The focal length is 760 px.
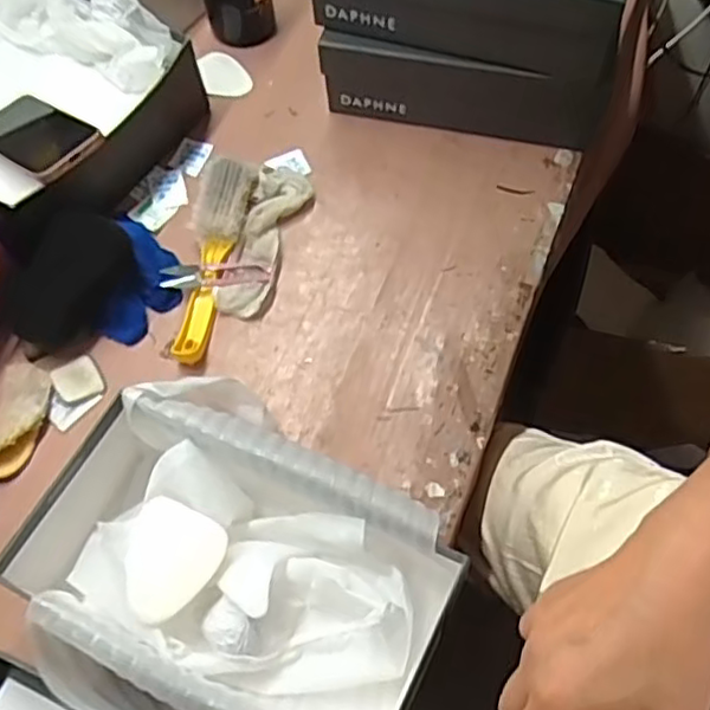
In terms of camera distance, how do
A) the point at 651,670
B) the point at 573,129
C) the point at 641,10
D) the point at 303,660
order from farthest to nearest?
the point at 641,10 > the point at 573,129 > the point at 303,660 > the point at 651,670

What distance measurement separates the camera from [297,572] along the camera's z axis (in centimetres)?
56.8

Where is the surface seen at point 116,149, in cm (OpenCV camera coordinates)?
(-24.2, -21.2, 79.5)

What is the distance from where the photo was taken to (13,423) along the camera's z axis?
0.669 meters

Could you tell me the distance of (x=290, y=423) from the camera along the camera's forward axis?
2.226 ft

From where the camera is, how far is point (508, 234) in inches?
29.62

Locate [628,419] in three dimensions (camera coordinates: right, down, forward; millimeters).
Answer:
(418, 97, 1129)

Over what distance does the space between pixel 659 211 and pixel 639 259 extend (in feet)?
0.347

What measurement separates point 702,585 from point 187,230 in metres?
0.582

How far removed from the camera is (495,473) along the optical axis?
675 millimetres

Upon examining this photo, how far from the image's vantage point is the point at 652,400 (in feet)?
3.552

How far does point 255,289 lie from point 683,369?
2.033 feet

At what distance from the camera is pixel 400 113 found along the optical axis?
81.3cm

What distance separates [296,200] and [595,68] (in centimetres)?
31.7

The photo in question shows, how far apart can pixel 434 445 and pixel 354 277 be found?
7.41 inches

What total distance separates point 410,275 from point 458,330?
3.13 inches

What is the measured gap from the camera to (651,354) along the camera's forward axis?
3.312 ft

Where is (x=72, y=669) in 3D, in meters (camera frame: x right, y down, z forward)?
(-0.195, 0.219, 0.554)

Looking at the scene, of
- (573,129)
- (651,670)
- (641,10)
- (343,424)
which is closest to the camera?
(651,670)

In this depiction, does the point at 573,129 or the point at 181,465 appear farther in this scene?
the point at 573,129

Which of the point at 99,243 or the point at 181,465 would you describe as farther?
the point at 99,243

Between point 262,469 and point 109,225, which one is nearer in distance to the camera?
point 262,469

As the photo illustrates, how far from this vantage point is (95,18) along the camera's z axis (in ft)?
2.618
